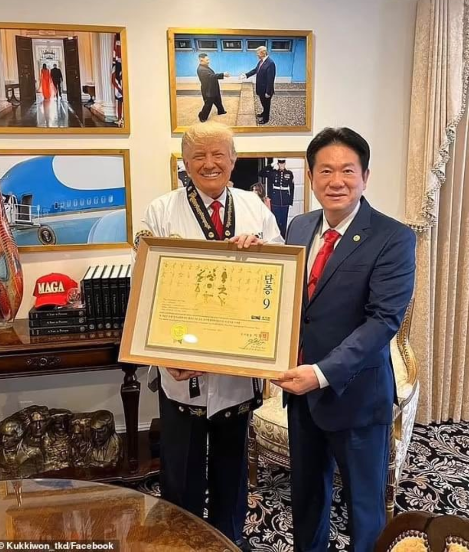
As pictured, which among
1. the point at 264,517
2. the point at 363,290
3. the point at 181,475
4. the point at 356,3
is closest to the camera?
the point at 363,290

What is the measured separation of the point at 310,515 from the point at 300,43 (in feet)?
7.53

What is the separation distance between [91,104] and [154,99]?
320mm

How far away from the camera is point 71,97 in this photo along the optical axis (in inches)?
105

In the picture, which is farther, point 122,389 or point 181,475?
point 122,389

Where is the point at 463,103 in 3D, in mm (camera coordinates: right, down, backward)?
(1254, -940, -2920)

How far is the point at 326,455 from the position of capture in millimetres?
1839

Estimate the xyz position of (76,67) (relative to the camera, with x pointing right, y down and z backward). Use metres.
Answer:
(-0.78, -1.04, -2.66)

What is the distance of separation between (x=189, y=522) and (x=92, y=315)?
142cm

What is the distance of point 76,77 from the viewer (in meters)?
2.67

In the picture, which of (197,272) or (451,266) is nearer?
(197,272)

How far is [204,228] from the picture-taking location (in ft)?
6.01

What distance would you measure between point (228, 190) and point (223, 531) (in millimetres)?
1300

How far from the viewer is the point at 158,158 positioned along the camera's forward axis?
2838mm

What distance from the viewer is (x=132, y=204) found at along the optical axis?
9.36ft

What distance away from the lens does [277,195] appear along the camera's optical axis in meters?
2.98

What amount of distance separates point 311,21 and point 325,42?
0.13 m

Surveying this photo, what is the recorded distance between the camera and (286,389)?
1.60 m

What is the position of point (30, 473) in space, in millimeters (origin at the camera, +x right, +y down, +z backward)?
(-977, 945, -2564)

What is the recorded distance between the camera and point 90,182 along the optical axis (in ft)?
9.09

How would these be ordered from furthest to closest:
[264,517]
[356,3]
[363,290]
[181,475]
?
[356,3]
[264,517]
[181,475]
[363,290]

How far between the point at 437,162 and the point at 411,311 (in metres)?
0.93

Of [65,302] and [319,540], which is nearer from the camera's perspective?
[319,540]
